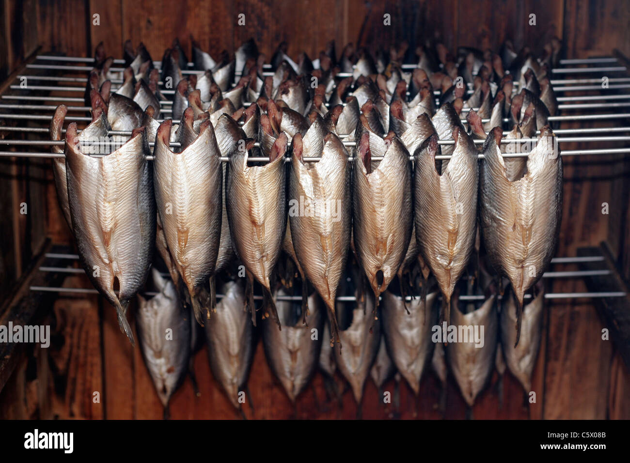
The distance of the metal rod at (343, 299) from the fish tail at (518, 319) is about 0.27 metres.
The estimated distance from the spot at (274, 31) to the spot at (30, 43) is 0.36 metres.
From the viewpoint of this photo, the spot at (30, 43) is 1.45 metres away.
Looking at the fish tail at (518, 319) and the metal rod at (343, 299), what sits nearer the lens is the fish tail.
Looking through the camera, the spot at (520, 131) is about 1.14 metres away.
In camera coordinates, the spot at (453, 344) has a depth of 1.37 metres.
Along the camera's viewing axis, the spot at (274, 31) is 1.51 metres out.
